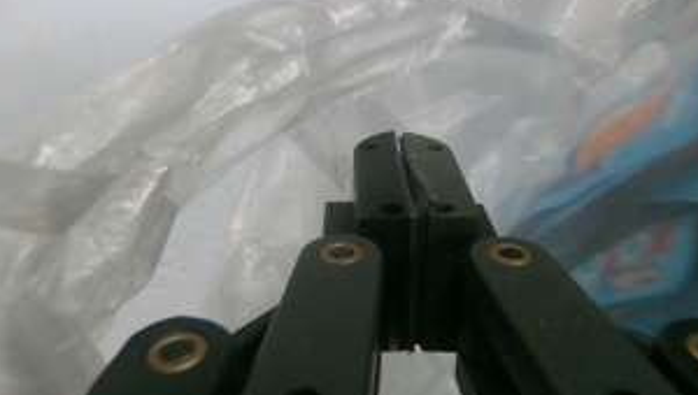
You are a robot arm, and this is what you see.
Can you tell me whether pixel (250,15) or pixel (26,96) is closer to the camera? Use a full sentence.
Between pixel (250,15) and pixel (26,96), the lens is nearest to pixel (26,96).

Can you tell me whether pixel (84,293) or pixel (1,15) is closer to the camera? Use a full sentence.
Between pixel (84,293) and pixel (1,15), the lens is nearest to pixel (84,293).

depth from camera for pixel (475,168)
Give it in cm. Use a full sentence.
Pixel (475,168) is at a depth of 19.6 cm.

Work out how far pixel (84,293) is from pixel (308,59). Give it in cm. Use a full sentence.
As the crow flies, pixel (84,293) to pixel (308,59) is 11.7 cm.

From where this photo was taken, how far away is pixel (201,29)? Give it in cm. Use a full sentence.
The depth of pixel (201,29) is 19.5 cm.

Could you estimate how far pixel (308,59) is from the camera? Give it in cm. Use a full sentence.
Looking through the camera, pixel (308,59) is about 20.2 cm away.

